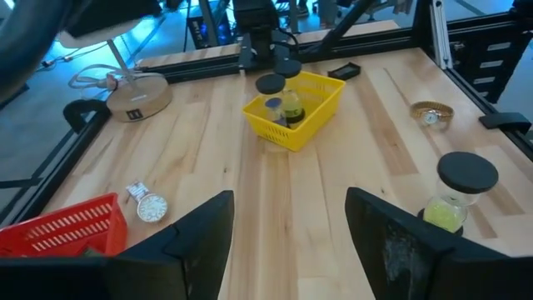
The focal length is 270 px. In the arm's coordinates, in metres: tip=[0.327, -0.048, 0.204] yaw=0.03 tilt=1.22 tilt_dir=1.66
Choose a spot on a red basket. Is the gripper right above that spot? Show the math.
Red basket: at (86, 225)
Spot straight below the gripper: below the image
Gap right in the image: about -0.290 m
Gap up in the image: about 0.140 m
Image right, in the arm's axes = (cos(yaw), sin(yaw)) = (cos(0.03), sin(0.03)) = (1.000, 0.030)
Image up, in the arm's axes = (-sin(yaw), cos(yaw)) = (-0.030, 1.000)
Move = gap right * image right + gap up * image up = -0.290 * (1.000, 0.030) + 0.140 * (-0.030, 1.000) = (-0.294, 0.131) m
New position = tip + move = (0.327, -0.048) + (-0.294, 0.131) = (0.033, 0.083) m
Length of the move = sqrt((-0.294)^2 + 0.131^2) = 0.322 m
Lined up (within 0.02 m)? 0.322 >= 0.02, so no
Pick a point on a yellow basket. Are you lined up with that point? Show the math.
Yellow basket: at (319, 88)
Spot straight below the gripper: below the image
Gap right in the image: about 0.057 m
Gap up in the image: about 0.377 m
Image right, in the arm's axes = (cos(yaw), sin(yaw)) = (cos(0.03), sin(0.03)) = (1.000, 0.030)
Image up, in the arm's axes = (-sin(yaw), cos(yaw)) = (-0.030, 1.000)
Move = gap right * image right + gap up * image up = 0.057 * (1.000, 0.030) + 0.377 * (-0.030, 1.000) = (0.046, 0.379) m
New position = tip + move = (0.327, -0.048) + (0.046, 0.379) = (0.373, 0.331) m
Length of the move = sqrt(0.046^2 + 0.379^2) = 0.382 m
Lined up (within 0.02 m)? 0.382 >= 0.02, so no
